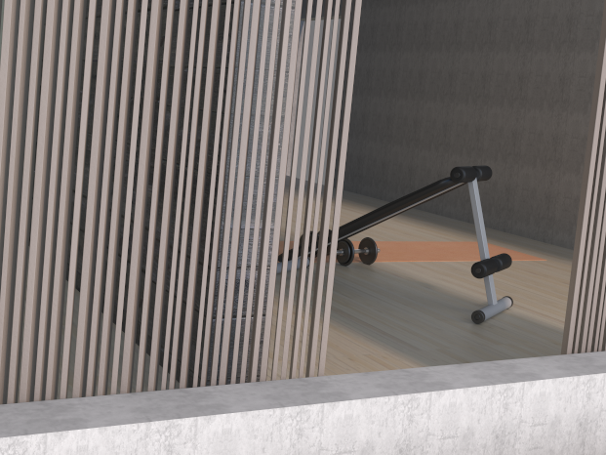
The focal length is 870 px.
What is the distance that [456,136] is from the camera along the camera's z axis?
8.37m

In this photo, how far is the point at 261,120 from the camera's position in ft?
8.98

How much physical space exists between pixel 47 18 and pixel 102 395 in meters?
0.88

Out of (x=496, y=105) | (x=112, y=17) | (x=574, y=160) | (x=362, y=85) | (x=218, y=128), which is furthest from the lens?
(x=362, y=85)

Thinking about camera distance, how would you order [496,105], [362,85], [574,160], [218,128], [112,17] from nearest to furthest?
[112,17] < [218,128] < [574,160] < [496,105] < [362,85]

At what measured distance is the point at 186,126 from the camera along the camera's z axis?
81.7 inches

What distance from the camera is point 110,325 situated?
6.92ft

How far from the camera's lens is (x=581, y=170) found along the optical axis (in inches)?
275

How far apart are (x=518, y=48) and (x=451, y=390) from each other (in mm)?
5844

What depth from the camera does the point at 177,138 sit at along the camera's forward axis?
211 cm

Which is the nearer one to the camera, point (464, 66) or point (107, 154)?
point (107, 154)

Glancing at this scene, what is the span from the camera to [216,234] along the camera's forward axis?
7.12 ft

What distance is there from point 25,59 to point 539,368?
171 cm

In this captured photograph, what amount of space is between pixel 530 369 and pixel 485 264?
1.65m

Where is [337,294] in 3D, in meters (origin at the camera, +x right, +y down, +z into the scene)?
(0.18, 0.35, 4.59)

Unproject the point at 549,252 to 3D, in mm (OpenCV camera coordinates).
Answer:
(1952, 196, 6813)

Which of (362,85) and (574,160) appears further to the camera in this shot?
(362,85)

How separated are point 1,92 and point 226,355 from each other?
2.80ft

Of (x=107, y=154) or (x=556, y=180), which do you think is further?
(x=556, y=180)

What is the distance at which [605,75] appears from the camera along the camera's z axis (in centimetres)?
273

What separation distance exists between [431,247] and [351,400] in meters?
4.36

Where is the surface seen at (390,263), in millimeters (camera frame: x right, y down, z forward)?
(575, 231, 5665)

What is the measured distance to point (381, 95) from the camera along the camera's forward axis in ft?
31.2
